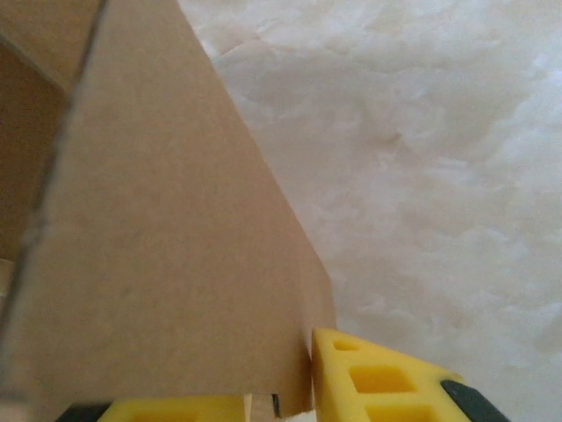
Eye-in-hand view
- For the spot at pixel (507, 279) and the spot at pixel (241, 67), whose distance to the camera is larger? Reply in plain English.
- The spot at pixel (241, 67) is deeper.
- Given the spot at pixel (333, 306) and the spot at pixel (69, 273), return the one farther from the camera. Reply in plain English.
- My answer is the spot at pixel (333, 306).
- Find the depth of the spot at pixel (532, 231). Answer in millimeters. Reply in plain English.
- Close to 152 millimetres.
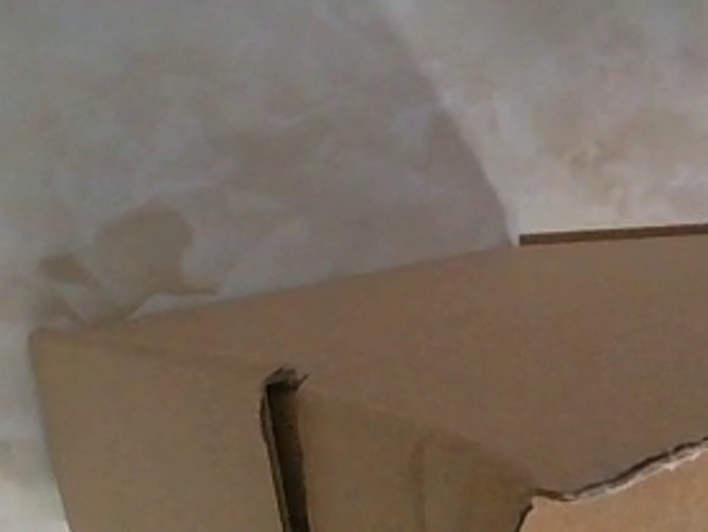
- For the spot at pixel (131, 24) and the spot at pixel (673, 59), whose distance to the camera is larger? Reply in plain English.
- The spot at pixel (673, 59) is deeper.
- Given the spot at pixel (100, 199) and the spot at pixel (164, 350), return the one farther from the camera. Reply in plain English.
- My answer is the spot at pixel (100, 199).
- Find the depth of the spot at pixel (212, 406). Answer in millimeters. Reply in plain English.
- Close to 144 millimetres.
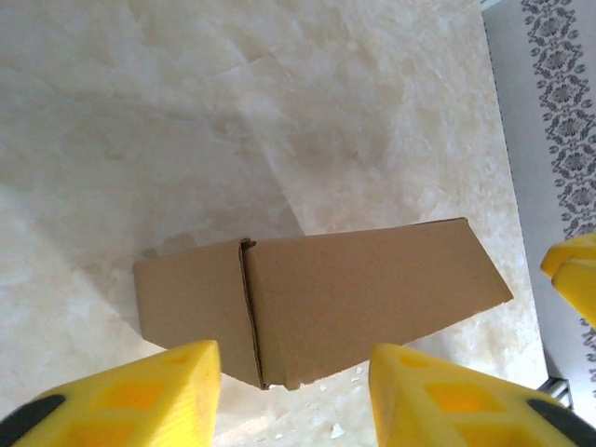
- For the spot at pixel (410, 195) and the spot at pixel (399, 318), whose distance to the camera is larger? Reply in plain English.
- The spot at pixel (410, 195) is deeper.
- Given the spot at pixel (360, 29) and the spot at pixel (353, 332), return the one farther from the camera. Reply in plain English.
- My answer is the spot at pixel (360, 29).
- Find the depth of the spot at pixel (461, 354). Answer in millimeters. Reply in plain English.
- Close to 458 millimetres.
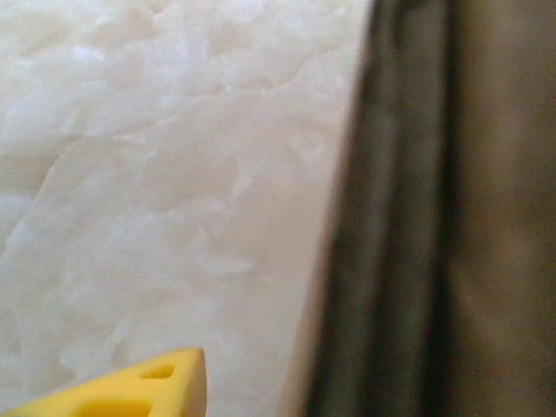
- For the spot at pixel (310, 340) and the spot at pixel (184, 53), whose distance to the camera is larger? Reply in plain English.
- The spot at pixel (184, 53) is deeper.
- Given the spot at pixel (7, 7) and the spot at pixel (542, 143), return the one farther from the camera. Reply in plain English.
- My answer is the spot at pixel (7, 7).
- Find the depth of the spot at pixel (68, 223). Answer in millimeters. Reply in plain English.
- Close to 179 millimetres.
